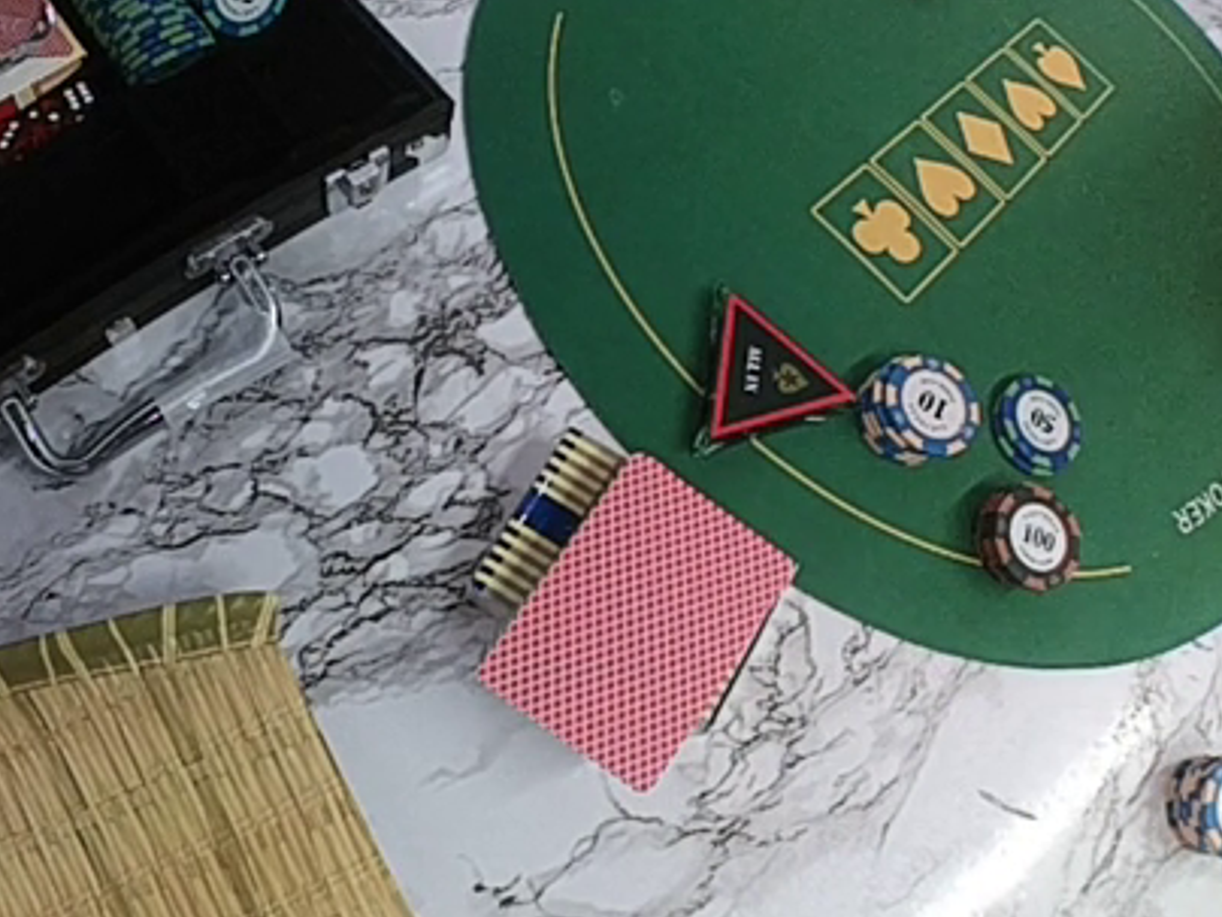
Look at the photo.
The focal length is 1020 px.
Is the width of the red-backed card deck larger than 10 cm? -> No
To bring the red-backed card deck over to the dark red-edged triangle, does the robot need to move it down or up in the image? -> Up
